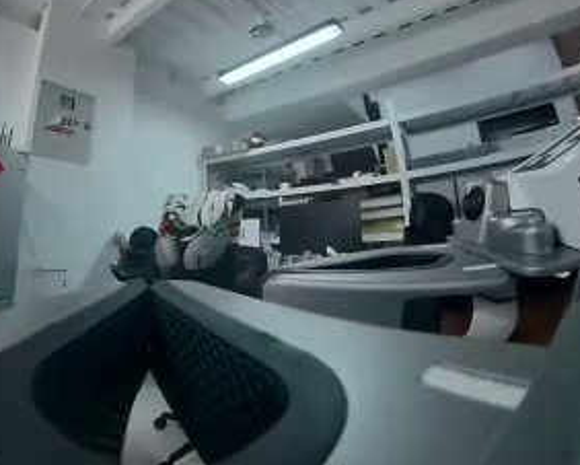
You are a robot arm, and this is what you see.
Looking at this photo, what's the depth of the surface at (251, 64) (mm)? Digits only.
2495
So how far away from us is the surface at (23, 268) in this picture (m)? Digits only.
1.556
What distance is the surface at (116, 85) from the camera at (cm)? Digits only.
212.6
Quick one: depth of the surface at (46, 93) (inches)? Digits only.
61.4
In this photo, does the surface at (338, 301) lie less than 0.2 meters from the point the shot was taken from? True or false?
true
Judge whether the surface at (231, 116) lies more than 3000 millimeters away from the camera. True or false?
true
